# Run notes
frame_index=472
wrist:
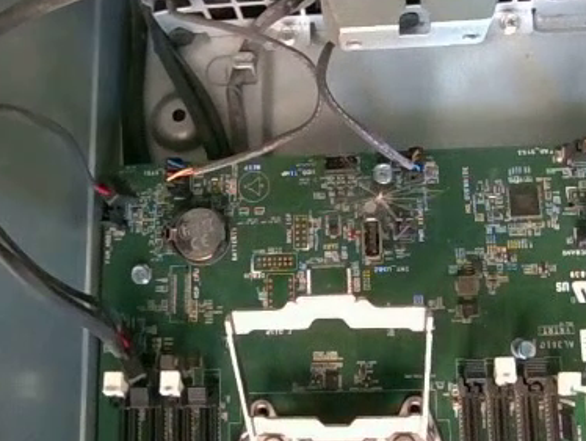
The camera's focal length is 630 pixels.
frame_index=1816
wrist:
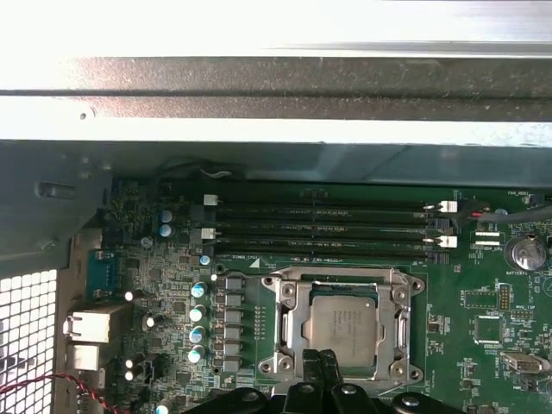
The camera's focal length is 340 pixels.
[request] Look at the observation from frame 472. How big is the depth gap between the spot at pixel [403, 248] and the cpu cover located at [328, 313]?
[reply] 5.1 cm
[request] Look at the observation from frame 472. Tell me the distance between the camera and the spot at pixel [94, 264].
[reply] 24.1 cm
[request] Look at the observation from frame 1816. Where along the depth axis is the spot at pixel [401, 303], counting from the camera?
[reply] 21.0 cm
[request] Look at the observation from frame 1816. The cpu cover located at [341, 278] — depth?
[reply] 21.6 cm
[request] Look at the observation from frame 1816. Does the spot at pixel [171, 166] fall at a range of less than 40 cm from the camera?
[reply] Yep
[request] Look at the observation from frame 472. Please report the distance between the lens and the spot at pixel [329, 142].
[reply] 25.4 cm
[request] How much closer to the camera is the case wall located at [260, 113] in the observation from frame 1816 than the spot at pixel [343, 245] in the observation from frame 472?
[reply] 16.0 cm
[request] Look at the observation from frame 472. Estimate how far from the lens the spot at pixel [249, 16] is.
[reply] 26.1 cm
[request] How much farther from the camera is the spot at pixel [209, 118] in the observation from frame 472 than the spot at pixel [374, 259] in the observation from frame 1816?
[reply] 4.6 cm
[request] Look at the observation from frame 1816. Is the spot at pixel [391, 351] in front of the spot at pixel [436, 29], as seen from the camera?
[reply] Yep
